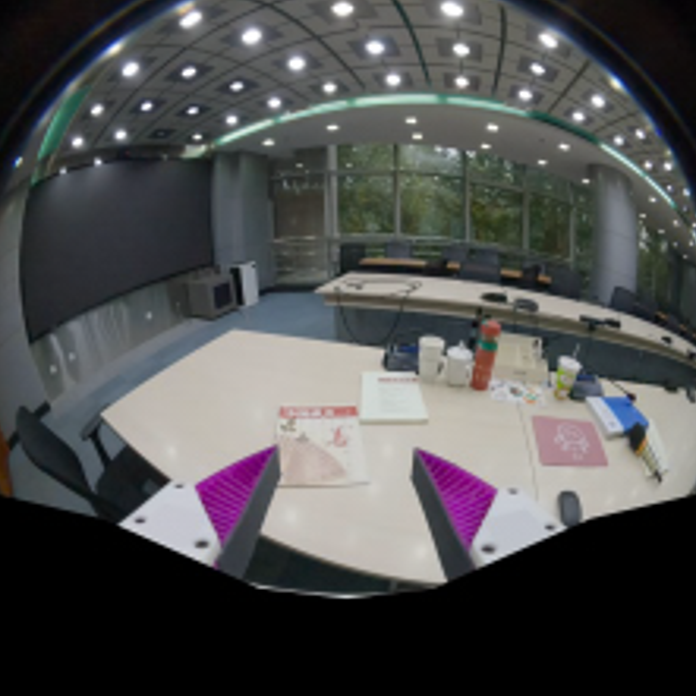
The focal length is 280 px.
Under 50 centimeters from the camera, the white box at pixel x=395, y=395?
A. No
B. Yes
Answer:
A
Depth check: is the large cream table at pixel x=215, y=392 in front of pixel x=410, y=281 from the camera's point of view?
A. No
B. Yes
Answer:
B
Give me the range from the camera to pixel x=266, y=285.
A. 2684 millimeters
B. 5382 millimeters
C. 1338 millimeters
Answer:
B
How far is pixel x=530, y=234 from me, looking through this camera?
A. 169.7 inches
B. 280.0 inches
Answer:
A
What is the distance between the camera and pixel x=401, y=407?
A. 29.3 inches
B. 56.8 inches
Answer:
A
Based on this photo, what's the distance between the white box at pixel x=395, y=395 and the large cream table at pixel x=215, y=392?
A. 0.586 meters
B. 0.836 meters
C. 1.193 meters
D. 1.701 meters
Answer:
A
